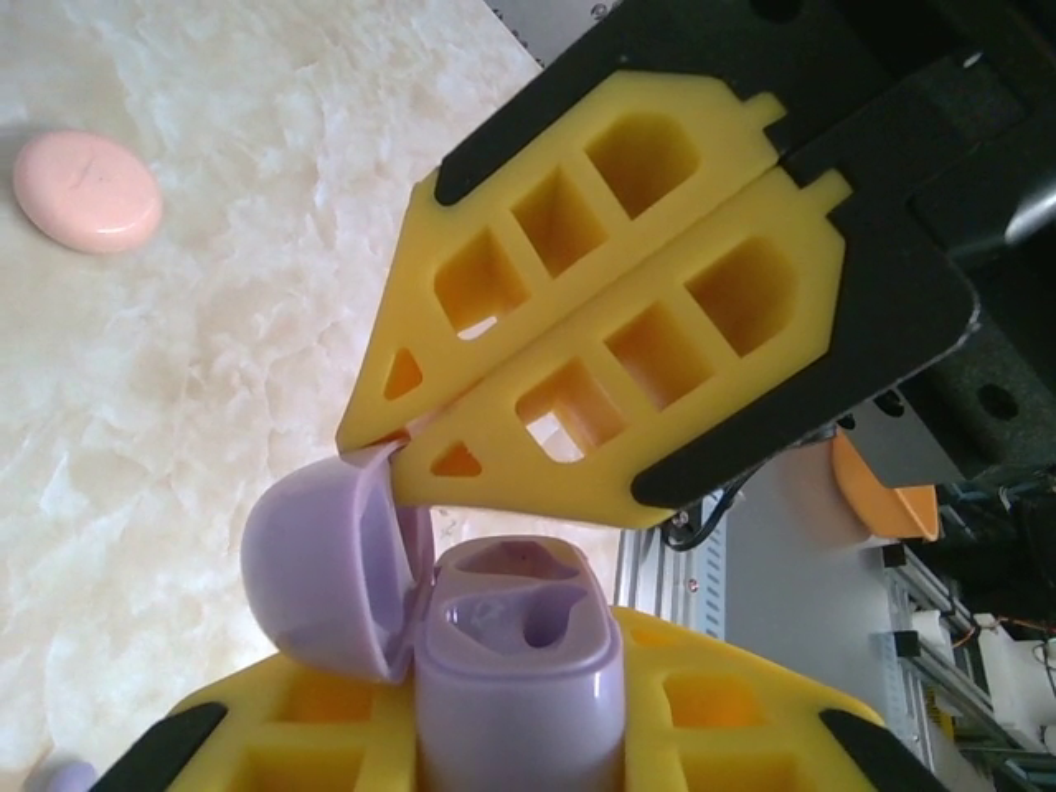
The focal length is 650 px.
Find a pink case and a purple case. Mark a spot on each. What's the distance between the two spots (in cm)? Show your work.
Pink case: pixel (86, 190), depth ≈ 24.3 cm
Purple case: pixel (520, 660), depth ≈ 5.7 cm
Gap across the image ≈ 19.3 cm
Depth gap = 24.3 - 5.7 = 18.6 cm
Total distance = √(gap across the image² + depth gap²) = √(19.3² + 18.6²) = 26.8 cm
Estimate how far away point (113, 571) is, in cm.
22.9
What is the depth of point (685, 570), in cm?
48.8
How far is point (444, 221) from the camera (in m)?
0.079
